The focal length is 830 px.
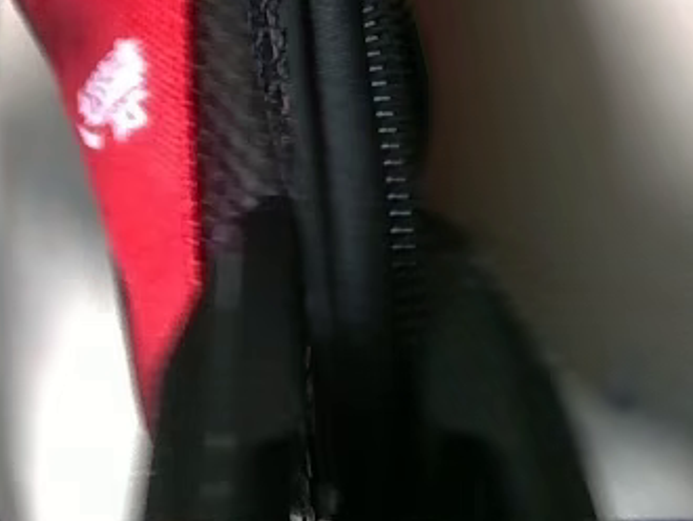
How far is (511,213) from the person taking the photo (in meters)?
0.115

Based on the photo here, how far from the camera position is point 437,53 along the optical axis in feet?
0.386

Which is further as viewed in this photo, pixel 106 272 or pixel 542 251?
pixel 106 272

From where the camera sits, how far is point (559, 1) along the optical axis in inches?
3.94

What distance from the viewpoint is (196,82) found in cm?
13.1

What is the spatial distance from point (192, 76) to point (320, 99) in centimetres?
3.5

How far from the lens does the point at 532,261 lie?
4.49 inches

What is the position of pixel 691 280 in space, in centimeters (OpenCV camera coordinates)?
(3.8, 0.2, 9.7)

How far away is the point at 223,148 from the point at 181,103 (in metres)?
0.012

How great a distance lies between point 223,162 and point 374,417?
5.1 centimetres

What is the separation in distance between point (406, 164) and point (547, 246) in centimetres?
2.2

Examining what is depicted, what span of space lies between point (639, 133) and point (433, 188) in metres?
0.034

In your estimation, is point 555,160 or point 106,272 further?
point 106,272

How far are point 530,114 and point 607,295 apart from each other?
0.025 meters

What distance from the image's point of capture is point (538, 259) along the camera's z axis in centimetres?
11.3

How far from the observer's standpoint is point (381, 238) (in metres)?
0.104

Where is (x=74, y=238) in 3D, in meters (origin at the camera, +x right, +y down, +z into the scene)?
(-0.084, -0.007, 0.250)

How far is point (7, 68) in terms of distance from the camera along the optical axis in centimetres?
26.3

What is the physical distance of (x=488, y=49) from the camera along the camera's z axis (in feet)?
0.364

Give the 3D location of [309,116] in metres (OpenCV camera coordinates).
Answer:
(-0.005, -0.019, 0.107)
